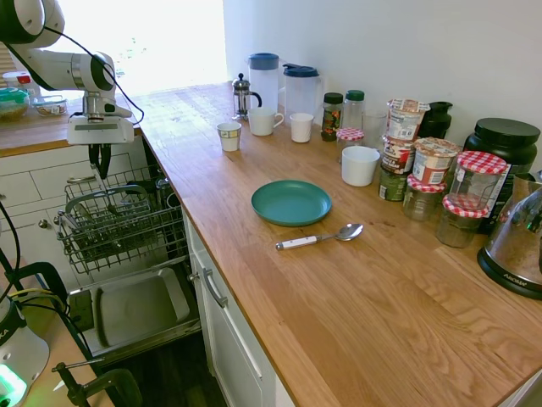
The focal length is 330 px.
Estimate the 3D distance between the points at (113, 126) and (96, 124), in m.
0.06
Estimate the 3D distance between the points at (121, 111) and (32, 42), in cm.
28.3
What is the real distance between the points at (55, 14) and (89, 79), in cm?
21.9
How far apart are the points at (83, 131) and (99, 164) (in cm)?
10.8
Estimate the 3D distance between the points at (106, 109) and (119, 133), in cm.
7.2
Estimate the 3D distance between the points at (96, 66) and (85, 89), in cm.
7.0
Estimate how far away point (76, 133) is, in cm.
95.3
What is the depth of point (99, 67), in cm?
83.8
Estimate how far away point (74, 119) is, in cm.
95.4
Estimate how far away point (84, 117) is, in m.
0.96
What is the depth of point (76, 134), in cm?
95.3
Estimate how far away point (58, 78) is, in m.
0.82
